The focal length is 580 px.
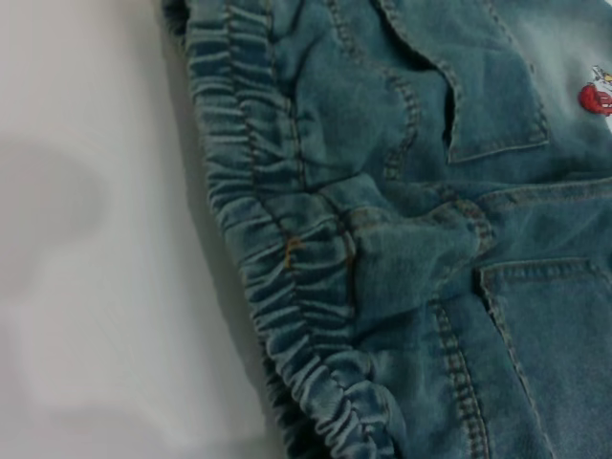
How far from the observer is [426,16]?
1.163 ft

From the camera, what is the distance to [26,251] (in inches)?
7.92

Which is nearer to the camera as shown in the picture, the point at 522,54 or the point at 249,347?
the point at 249,347

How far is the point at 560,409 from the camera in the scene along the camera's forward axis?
283mm

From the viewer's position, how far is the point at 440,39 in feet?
1.16

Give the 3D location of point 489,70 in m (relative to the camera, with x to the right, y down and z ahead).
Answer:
(0.118, -0.101, 0.366)

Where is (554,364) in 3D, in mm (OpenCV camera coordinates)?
(126, 66, 292)

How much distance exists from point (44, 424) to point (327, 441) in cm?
9.5

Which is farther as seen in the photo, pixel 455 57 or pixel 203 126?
pixel 455 57

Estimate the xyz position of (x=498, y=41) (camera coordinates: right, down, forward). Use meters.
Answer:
(0.133, -0.128, 0.394)

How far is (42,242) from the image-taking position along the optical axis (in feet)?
0.67

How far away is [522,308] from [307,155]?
0.14m

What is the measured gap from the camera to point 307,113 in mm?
261

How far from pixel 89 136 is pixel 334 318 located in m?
0.12

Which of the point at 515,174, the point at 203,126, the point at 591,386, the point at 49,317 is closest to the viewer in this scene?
the point at 49,317

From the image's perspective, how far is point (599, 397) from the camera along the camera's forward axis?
0.980 feet

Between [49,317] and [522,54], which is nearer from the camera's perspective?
[49,317]

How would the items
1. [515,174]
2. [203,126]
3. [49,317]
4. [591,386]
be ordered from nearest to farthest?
[49,317]
[203,126]
[591,386]
[515,174]

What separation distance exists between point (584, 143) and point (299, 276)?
0.30 m

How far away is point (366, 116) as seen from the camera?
0.27 metres

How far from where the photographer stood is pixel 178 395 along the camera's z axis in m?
0.21

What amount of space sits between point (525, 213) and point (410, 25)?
13.4cm

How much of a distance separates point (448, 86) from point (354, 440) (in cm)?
19.8
